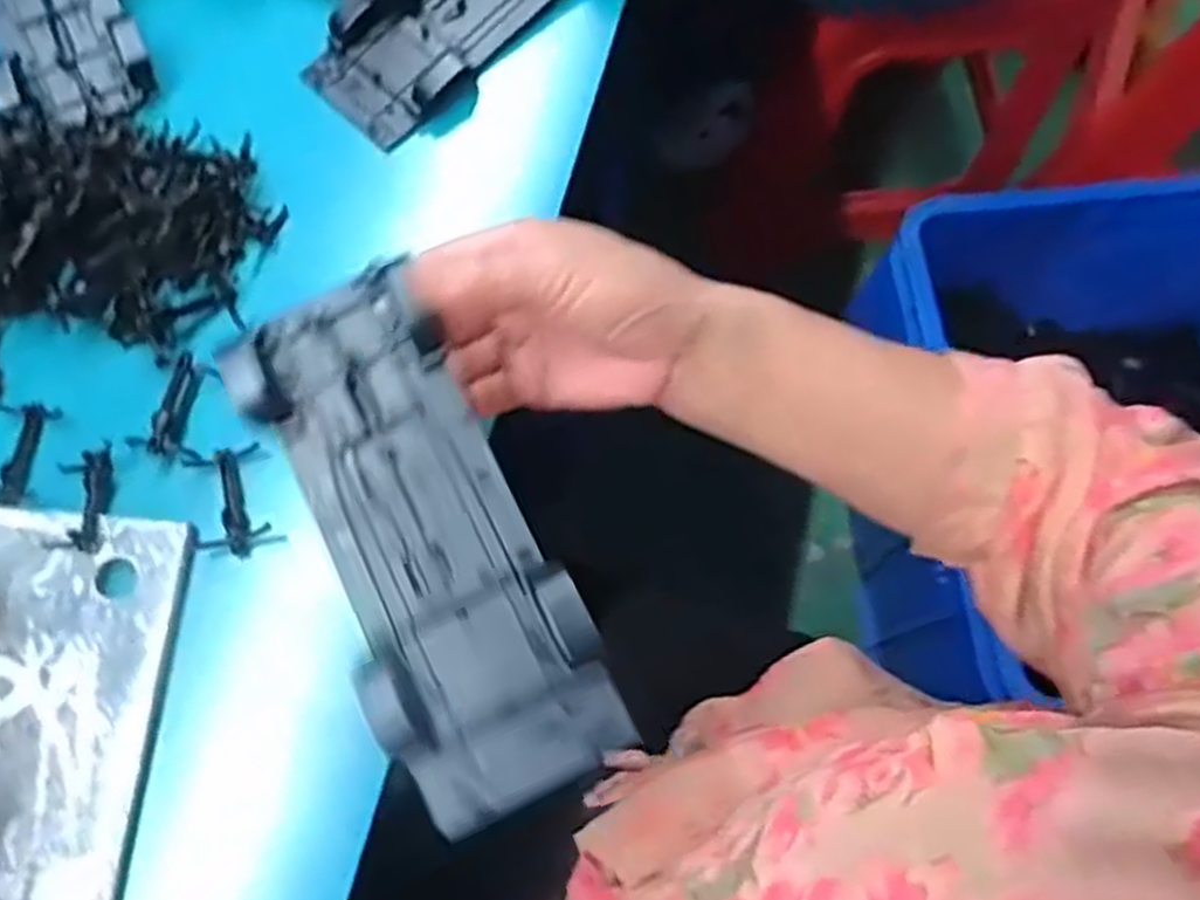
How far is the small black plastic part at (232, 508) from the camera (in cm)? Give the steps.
Endpoints: (240, 449), (240, 559)
True size ~ 5.0 cm
Size in pixels = 559 - 449 = 110 px
Focal length ~ 940 px
Distance from the camera = focal length * true size / size in pixels = 940 * 5.0 / 110 = 42.7 cm
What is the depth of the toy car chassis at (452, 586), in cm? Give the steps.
Endpoints: (295, 311), (545, 797)
True size ~ 19.1 cm
Size in pixels = sqrt((545 - 295)**2 + (797 - 311)**2) = 547 px
Distance from the camera = focal length * true size / size in pixels = 940 * 19.1 / 547 = 32.8 cm
